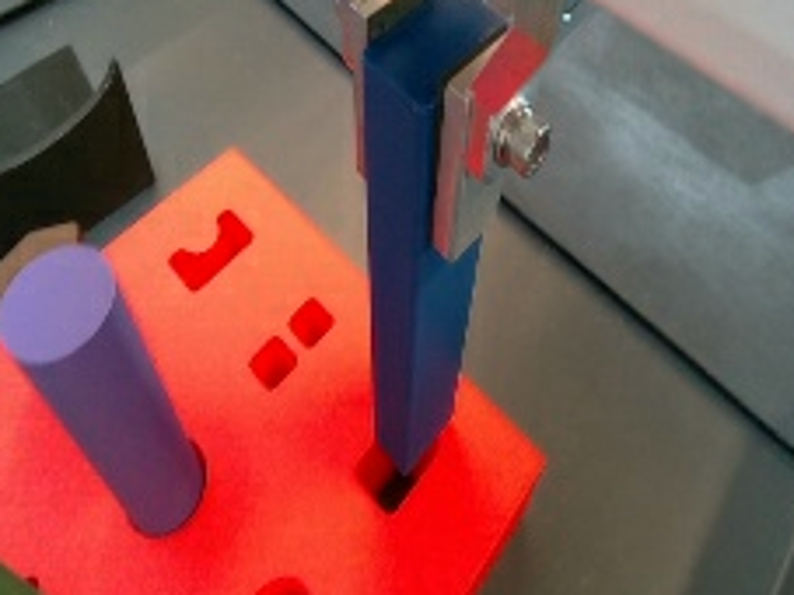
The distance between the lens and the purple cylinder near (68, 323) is 15.3cm.
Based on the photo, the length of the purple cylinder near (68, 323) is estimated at 9.9cm.
